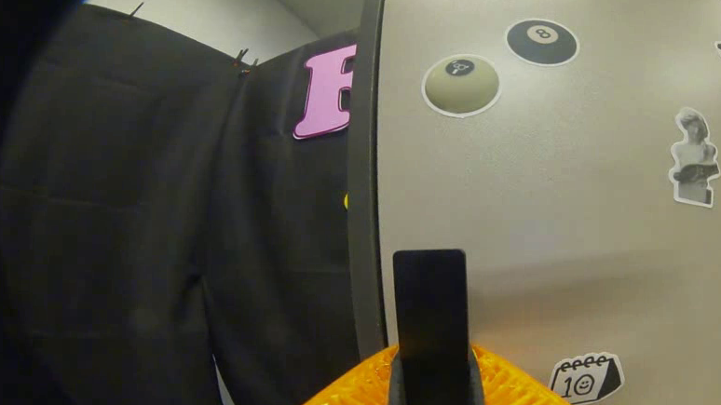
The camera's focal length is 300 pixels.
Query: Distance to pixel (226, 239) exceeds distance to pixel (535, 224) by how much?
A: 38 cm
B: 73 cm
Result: B
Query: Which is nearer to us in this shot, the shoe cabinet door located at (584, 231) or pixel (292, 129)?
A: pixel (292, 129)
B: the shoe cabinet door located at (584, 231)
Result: B
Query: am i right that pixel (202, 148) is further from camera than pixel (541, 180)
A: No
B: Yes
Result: B
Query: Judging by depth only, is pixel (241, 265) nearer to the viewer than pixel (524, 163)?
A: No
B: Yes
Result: A
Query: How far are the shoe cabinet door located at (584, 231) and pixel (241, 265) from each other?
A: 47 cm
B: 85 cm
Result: B
